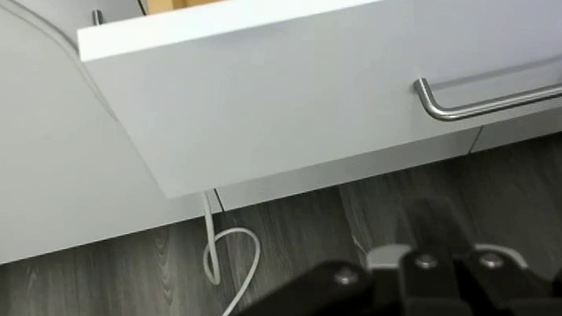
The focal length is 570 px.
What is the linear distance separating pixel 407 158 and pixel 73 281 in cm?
63.5

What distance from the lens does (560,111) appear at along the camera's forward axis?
0.998 metres

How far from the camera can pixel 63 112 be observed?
662mm

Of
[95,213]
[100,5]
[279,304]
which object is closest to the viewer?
[279,304]

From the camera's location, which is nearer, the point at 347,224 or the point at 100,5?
the point at 100,5

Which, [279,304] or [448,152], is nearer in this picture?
[279,304]

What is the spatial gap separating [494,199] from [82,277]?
76.8cm

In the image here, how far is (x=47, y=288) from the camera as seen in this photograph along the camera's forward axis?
1.037 meters

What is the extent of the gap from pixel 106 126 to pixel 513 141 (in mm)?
750

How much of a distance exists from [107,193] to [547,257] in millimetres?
765

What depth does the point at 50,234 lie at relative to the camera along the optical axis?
0.944 meters

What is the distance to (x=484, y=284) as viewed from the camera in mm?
115

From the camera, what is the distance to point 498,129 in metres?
1.000

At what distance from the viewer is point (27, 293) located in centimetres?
103.4

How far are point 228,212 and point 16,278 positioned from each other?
387mm

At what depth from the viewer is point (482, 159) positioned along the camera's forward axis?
109.8 centimetres

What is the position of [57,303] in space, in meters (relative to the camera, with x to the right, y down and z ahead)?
(-0.388, 0.254, 1.026)

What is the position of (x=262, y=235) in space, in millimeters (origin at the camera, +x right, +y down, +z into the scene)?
(-33, 143, 1052)

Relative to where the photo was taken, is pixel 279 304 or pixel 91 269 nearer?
pixel 279 304

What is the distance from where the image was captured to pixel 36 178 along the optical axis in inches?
30.69

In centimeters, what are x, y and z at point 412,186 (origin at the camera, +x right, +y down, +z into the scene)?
(25.2, 5.5, 108.0)

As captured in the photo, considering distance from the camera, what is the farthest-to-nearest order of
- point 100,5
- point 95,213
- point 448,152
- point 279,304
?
point 448,152 → point 95,213 → point 100,5 → point 279,304

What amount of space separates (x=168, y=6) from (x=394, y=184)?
84.8cm
